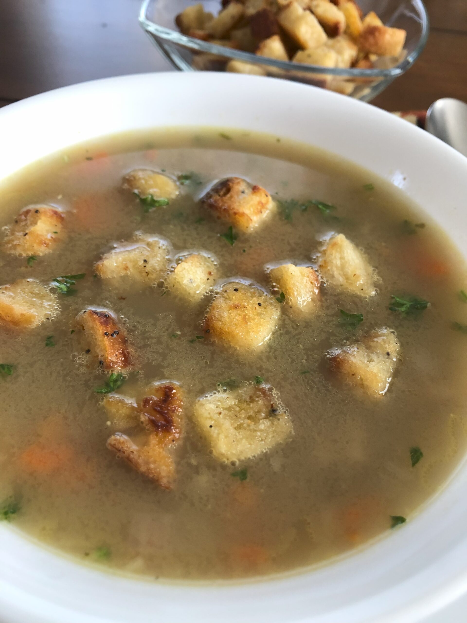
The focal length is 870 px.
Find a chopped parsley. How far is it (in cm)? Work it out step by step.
Position in the image: (408, 305)
Opposite edges: (390, 305), (429, 304)
Span in pixels = sqrt((429 - 390)**2 + (305 - 304)**2) = 39 px
Actual span ~ 1.2 cm
Distance from the camera = focal length * actual span / span in pixels = 870 * 1.2 / 39 = 26.8 cm
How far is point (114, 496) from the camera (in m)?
0.222
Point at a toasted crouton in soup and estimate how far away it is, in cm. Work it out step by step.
Position in the image: (156, 434)
Opposite edges: (144, 475), (167, 383)
Span in pixels = sqrt((167 - 144)**2 + (475 - 383)**2) = 95 px
Actual span ~ 2.5 cm
Distance from the camera = focal length * actual span / span in pixels = 870 * 2.5 / 95 = 22.9 cm
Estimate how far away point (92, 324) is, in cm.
24.4
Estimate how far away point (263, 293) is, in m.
0.265
